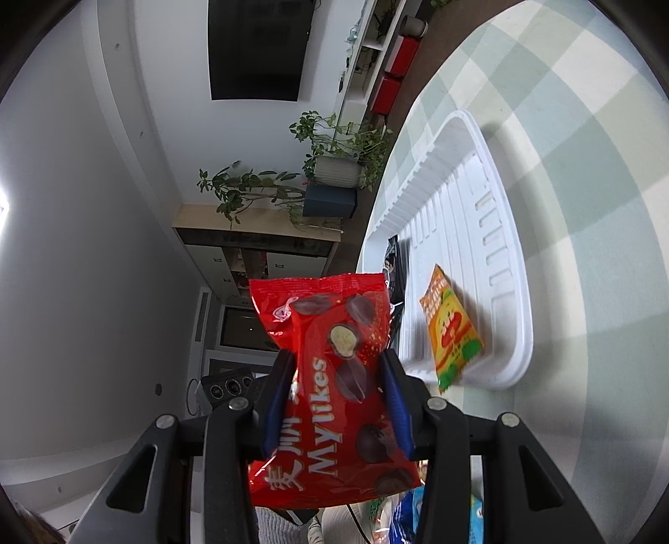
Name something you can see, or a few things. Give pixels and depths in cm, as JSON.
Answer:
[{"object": "orange packet", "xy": [454, 331], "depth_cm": 15.5}]

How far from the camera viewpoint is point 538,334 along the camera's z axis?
0.364 feet

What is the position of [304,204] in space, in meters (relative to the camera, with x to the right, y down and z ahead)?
(-0.315, -0.876, 2.468)

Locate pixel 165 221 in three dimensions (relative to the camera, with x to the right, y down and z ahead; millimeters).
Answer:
(-2228, -918, 2743)

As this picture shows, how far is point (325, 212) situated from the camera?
103.28 inches

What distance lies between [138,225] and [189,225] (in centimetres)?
72.3

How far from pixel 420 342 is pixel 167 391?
4.652m

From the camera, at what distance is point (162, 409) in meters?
3.203

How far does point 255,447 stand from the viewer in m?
0.062

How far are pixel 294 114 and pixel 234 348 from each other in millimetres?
4780

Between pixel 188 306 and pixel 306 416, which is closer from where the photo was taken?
pixel 306 416

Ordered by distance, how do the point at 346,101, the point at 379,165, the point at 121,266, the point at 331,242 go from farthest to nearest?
the point at 331,242
the point at 121,266
the point at 379,165
the point at 346,101

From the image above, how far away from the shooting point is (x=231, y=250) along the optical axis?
12.164 ft

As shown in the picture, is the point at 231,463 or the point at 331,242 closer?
the point at 231,463

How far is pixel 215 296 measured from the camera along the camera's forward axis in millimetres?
5084

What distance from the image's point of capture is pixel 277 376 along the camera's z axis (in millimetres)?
90

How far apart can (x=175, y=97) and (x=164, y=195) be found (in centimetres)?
132.4

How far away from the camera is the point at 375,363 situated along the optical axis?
0.104 m
